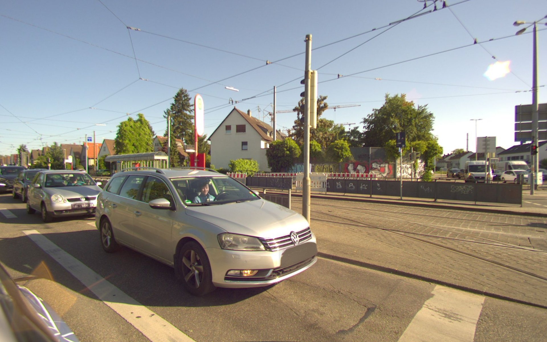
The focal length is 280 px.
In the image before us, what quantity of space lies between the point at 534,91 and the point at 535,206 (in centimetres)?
1401

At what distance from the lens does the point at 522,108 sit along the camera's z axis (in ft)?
71.7

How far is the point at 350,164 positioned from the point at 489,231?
21336 mm

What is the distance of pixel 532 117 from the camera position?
2155 centimetres

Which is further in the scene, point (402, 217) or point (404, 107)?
point (404, 107)

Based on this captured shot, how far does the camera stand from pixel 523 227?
7.86m

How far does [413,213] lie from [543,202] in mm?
8878

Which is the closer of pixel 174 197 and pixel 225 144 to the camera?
pixel 174 197

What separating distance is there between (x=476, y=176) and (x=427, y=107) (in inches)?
980

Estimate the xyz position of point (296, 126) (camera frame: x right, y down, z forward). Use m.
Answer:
(3.20, -5.00, 33.76)

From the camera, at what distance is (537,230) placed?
7278 millimetres

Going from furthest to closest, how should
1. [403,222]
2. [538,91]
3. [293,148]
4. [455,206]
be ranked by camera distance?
[293,148]
[538,91]
[455,206]
[403,222]

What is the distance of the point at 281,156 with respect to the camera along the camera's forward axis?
2977cm

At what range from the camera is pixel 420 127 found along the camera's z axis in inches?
1969

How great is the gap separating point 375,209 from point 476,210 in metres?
3.43

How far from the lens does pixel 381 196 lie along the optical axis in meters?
13.8

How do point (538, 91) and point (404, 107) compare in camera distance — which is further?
point (404, 107)

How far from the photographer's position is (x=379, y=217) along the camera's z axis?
30.6 ft

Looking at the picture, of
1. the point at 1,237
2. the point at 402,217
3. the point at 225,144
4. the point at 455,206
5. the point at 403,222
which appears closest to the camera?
the point at 1,237

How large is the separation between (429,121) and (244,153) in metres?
32.5

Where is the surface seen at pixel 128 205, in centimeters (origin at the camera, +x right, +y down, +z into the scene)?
(-226, 56, 458)

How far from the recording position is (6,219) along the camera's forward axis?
29.8 feet

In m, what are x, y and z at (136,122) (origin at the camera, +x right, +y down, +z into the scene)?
(-28.48, -9.96, 60.92)
